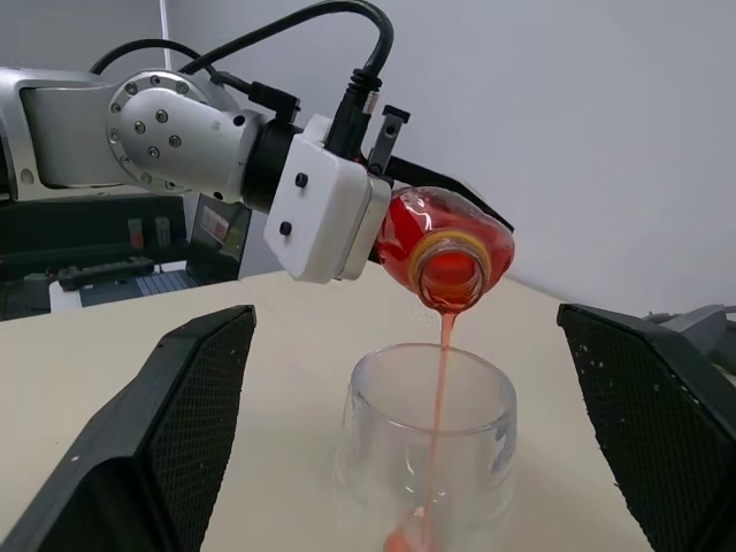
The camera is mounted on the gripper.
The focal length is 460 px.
<question>Straight-line distance, point (352, 184) to the tipped bottle at pixel (443, 246)?</question>
<answer>4 cm</answer>
<question>Straight-line distance, point (461, 225) to point (718, 124)?</question>
<answer>51 cm</answer>
<question>Straight-line distance, point (596, 297) to point (182, 181)?</question>
<answer>59 cm</answer>
